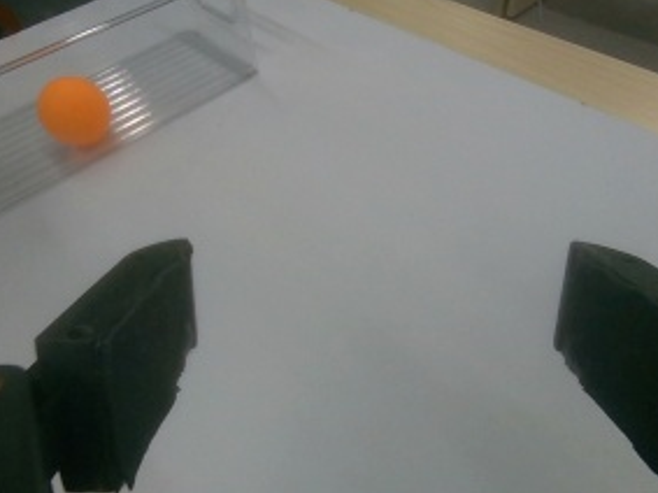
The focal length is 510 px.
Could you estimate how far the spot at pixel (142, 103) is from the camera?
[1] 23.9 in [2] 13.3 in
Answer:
[2]
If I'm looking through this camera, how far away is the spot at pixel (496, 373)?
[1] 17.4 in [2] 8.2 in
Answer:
[2]
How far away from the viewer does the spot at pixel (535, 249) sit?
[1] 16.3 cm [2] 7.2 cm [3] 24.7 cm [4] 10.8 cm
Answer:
[3]
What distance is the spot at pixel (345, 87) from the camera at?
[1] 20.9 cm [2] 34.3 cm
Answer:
[2]
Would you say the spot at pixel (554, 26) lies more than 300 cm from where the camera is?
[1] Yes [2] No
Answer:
[2]
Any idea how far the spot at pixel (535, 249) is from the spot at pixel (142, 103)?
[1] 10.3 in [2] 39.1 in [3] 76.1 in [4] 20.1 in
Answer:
[1]
